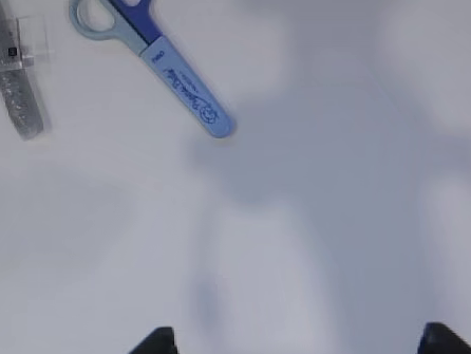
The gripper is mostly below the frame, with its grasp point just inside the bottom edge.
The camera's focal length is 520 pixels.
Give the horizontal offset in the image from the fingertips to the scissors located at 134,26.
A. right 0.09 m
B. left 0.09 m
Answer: B
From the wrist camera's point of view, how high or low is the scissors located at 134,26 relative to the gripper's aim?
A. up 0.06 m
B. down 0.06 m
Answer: A
